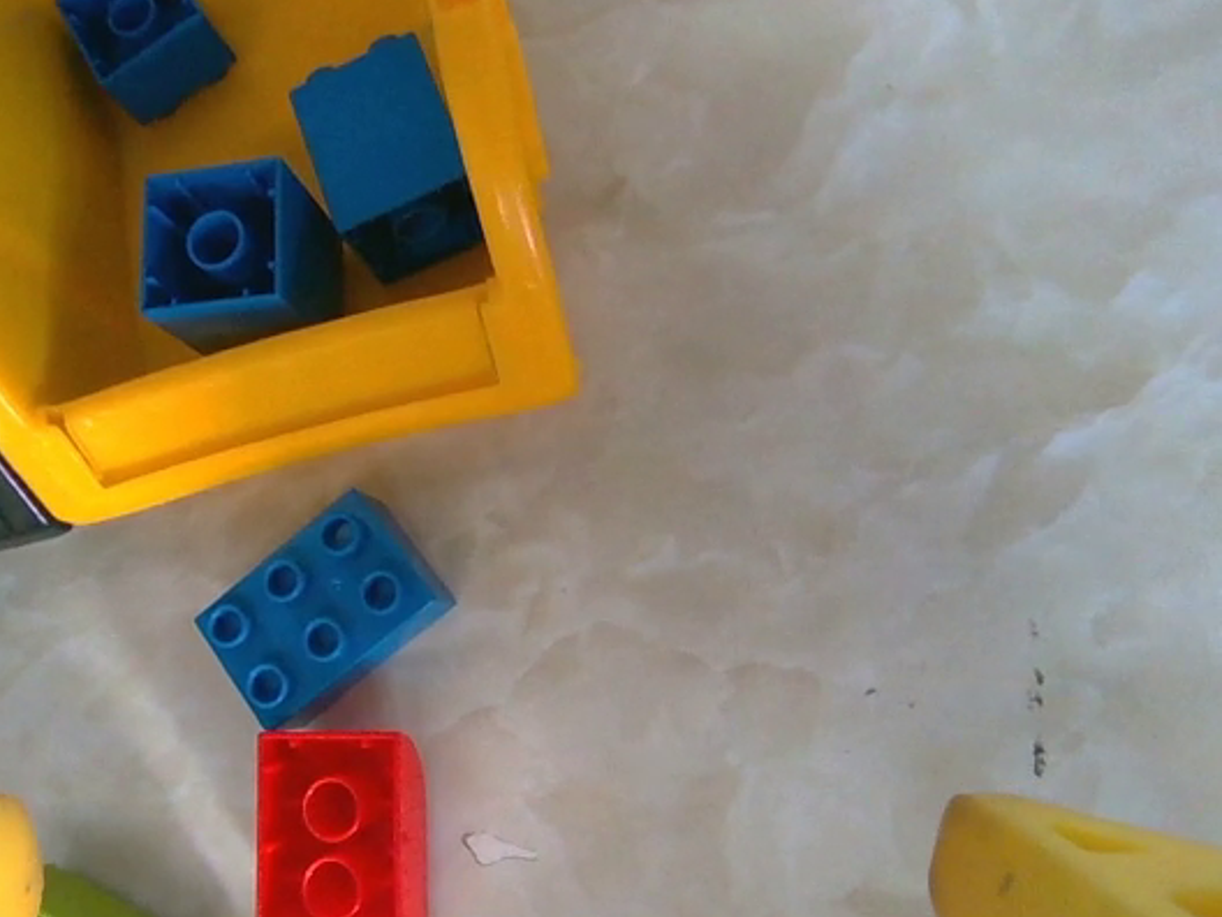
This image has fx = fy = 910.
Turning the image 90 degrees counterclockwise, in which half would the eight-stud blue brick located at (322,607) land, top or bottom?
Bottom

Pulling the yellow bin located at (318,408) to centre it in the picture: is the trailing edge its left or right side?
Left

